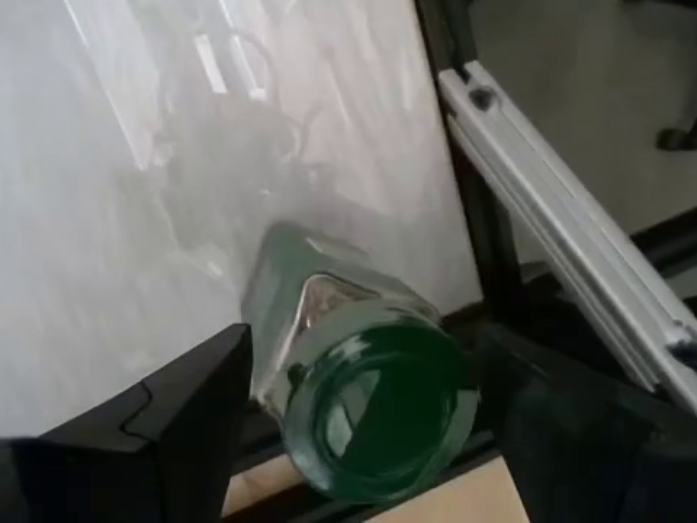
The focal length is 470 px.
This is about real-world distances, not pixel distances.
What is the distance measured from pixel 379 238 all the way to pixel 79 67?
0.442ft

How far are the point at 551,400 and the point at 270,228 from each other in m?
0.14

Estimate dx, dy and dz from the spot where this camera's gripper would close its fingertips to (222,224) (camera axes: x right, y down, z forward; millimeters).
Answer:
(-56, -35, 82)

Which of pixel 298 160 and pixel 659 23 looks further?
pixel 659 23

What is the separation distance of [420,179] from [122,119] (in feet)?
0.41

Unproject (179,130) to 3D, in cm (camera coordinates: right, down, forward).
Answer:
(-6.5, -5.1, 17.8)

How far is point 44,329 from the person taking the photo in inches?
7.16

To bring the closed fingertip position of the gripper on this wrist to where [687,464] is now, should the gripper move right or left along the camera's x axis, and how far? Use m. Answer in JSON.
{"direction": "right", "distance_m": 0.033}

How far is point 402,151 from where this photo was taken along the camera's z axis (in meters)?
0.21

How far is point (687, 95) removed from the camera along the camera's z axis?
0.24m

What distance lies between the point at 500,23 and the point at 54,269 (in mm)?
209

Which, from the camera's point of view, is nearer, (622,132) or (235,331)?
(235,331)

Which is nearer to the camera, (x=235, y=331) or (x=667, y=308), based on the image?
(x=235, y=331)

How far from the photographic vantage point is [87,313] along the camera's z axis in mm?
185

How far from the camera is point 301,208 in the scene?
20.0 centimetres

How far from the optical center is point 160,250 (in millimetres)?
187

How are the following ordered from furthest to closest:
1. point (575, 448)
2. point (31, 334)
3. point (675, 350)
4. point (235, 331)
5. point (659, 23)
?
1. point (659, 23)
2. point (31, 334)
3. point (675, 350)
4. point (235, 331)
5. point (575, 448)

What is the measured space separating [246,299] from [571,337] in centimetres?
13.8

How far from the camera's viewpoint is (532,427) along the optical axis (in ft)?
0.27

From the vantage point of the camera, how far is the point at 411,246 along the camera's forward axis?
8.62 inches

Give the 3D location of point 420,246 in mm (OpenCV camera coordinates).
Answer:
(33, -7, 220)

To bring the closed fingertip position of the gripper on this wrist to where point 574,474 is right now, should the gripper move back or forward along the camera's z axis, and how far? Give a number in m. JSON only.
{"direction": "back", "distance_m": 0.037}

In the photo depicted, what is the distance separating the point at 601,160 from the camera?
0.24 meters

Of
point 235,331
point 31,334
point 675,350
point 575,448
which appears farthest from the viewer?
point 31,334

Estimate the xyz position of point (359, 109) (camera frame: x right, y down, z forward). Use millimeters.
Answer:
(4, -63, 196)

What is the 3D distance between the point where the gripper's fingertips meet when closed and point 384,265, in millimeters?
109

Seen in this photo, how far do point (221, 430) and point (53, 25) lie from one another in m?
0.16
